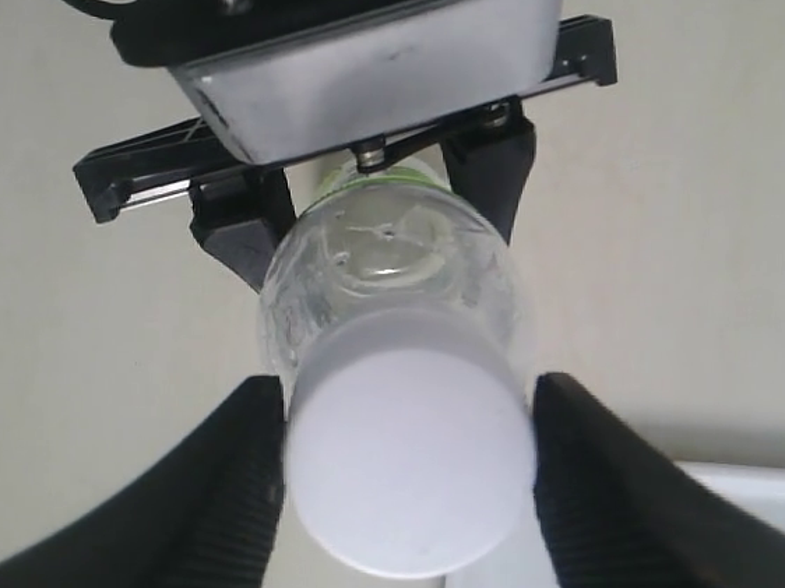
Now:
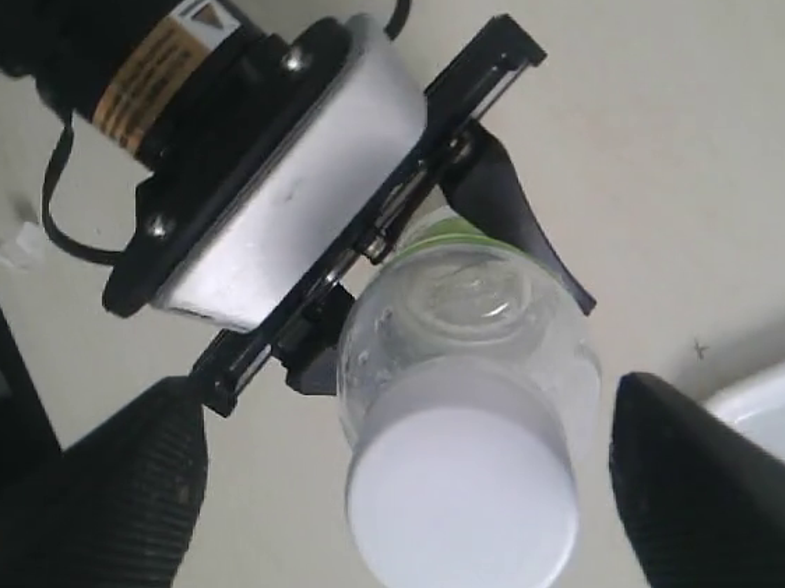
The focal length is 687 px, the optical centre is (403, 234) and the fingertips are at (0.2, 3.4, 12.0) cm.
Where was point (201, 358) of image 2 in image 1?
[111, 149]
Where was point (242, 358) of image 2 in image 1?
[152, 176]
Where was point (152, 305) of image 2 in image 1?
[174, 72]
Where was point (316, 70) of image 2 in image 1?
out of view
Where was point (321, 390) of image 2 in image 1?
[219, 256]
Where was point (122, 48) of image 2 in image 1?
out of view
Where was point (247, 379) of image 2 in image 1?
[142, 199]
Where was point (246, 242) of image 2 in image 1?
[319, 74]
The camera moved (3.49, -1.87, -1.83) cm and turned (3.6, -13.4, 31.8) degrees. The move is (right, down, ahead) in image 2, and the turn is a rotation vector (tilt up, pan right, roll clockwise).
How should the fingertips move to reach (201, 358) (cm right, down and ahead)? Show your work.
Same point in image 1: (111, 149)
Lens distortion: small
With the camera's turn undone = (111, 149) rotated by (-3.6, 13.4, -31.8) degrees = (290, 308)
Disparity in x = 290 - 201 = 89 px
Pixels from centre = 290 - 403 = -113 px
Depth = (focal length * move right - pixels from centre * move ahead) / disparity = (687 * 3.49 - (-113) * (-1.83)) / 89 = (2397.63 - 206.79) / 89 = 2190.84 / 89 = 24.6 cm
Right of the camera = (x - centre x) * depth / focal length = (201 - 403) * 24.6 / 687 = -7.2 cm
Down from the camera = (y - centre y) * depth / focal length = (358 - 234) * 24.6 / 687 = 4.4 cm
From the fingertips = (right, down, depth) - fingertips = (-7.2, 4.4, 24.6) - (0.2, 3.4, 12.0) = (-7.4, 1.0, 12.6) cm
Between the fingers? no
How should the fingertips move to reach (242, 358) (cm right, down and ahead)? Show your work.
Same point in image 1: (152, 176)
Lens distortion: small
With the camera's turn undone = (152, 176) rotated by (-3.6, 13.4, -31.8) degrees = (333, 311)
Disparity in x = 333 - 242 = 91 px
Pixels from centre = 333 - 403 = -70 px
Depth = (focal length * move right - pixels from centre * move ahead) / disparity = (687 * 3.49 - (-70) * (-1.83)) / 91 = (2397.63 - 128.1) / 91 = 2269.53 / 91 = 24.9 cm
Right of the camera = (x - centre x) * depth / focal length = (242 - 403) * 24.9 / 687 = -5.8 cm
Down from the camera = (y - centre y) * depth / focal length = (358 - 234) * 24.9 / 687 = 4.5 cm
From the fingertips = (right, down, depth) - fingertips = (-5.8, 4.5, 24.9) - (0.2, 3.4, 12.0) = (-6.0, 1.1, 12.9) cm
Between the fingers? no
